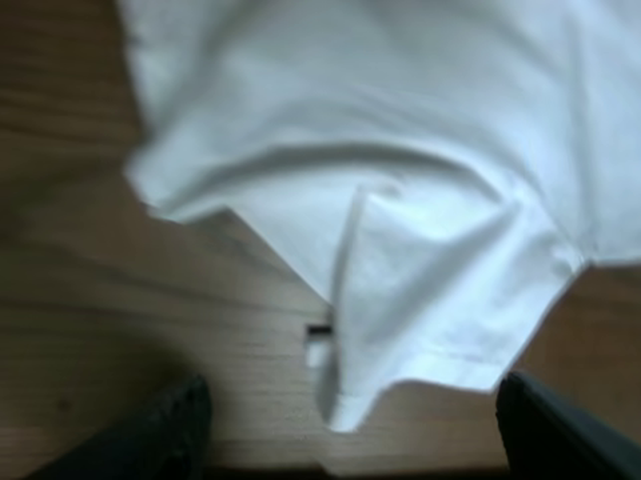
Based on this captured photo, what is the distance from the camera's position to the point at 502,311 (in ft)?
0.763

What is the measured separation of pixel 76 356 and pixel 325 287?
0.128m

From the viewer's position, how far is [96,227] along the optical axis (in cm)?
20.1

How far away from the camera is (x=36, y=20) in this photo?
0.561ft

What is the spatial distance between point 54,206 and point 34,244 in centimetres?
2.1

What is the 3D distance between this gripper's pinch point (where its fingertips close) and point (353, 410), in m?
0.168

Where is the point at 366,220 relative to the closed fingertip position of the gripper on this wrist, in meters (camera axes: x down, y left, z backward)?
(-0.043, -0.016, -0.113)

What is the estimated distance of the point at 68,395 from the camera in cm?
23.2

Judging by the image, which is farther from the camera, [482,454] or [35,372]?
[482,454]

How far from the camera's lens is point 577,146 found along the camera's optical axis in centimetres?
20.1

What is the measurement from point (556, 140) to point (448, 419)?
17.2 centimetres

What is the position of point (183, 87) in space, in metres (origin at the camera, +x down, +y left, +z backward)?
(-0.063, 0.055, -0.182)

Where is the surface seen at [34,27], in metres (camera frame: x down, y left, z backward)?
(-0.080, 0.108, -0.172)

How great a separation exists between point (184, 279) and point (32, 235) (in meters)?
0.067

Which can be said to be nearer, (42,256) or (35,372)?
(42,256)

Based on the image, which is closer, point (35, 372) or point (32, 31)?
point (32, 31)

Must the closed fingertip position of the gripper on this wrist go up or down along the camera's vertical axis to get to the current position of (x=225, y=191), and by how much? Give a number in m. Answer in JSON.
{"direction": "up", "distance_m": 0.056}

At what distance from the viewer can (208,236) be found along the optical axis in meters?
0.206

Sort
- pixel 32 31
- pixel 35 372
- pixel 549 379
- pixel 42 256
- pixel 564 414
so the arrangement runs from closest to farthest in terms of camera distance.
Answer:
pixel 564 414
pixel 32 31
pixel 42 256
pixel 35 372
pixel 549 379

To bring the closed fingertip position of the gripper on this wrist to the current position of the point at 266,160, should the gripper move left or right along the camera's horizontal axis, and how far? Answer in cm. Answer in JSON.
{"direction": "left", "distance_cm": 3.0}

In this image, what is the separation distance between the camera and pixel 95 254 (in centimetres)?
20.6

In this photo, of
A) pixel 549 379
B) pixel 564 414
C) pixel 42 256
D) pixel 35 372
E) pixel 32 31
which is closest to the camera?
pixel 564 414

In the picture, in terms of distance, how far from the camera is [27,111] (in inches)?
7.18

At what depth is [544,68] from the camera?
188 mm

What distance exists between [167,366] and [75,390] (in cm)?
4.8

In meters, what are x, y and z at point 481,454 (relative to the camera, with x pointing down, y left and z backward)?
(0.139, -0.104, -0.271)

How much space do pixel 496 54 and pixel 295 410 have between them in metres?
0.210
